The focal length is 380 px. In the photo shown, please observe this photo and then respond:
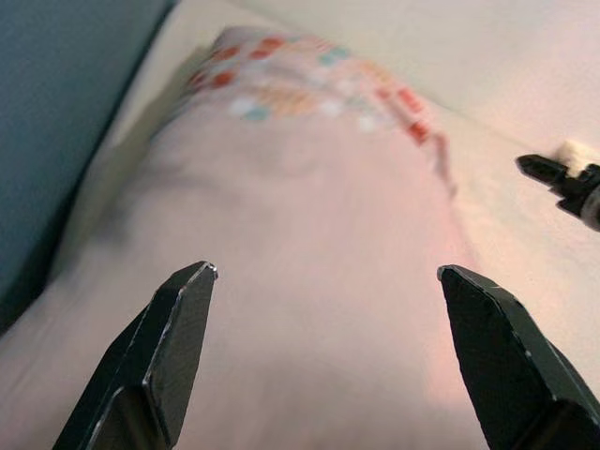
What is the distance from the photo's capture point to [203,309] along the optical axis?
0.330 ft

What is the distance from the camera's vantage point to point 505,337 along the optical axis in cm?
7.9

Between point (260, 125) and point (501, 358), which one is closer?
point (501, 358)

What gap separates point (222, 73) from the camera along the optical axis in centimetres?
41.6

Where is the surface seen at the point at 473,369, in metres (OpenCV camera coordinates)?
(0.041, 0.035, 0.090)

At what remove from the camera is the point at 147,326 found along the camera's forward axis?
7.7cm

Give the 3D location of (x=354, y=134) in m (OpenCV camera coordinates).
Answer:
(0.051, -0.088, 0.375)

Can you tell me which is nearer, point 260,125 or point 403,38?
point 260,125

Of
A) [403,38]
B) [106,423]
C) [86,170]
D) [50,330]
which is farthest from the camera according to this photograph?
[403,38]

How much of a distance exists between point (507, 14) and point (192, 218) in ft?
2.867

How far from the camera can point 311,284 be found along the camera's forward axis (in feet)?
0.755

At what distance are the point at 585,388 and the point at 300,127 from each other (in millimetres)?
319

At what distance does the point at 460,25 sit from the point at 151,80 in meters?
0.653

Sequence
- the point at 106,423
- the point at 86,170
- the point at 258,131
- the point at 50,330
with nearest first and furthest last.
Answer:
the point at 106,423 → the point at 50,330 → the point at 258,131 → the point at 86,170

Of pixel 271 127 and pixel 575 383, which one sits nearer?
pixel 575 383

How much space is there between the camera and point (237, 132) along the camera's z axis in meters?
0.324

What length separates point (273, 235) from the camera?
245mm

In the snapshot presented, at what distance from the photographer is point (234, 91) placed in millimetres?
383

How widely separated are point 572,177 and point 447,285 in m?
0.383

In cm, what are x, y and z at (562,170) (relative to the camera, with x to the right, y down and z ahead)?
(27.6, -5.7, 40.4)

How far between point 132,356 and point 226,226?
0.174m

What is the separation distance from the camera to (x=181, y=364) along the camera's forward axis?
0.082 m

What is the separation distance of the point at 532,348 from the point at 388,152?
12.70 inches
